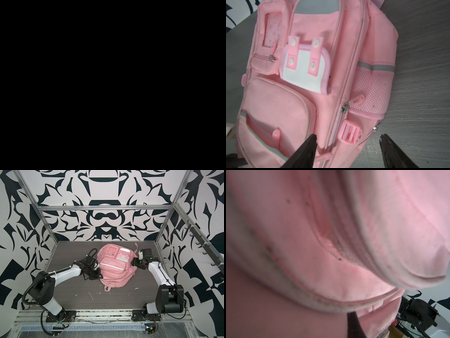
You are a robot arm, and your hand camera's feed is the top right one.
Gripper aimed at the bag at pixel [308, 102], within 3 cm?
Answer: no
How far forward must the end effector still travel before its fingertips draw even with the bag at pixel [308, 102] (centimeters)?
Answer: 5.7 cm
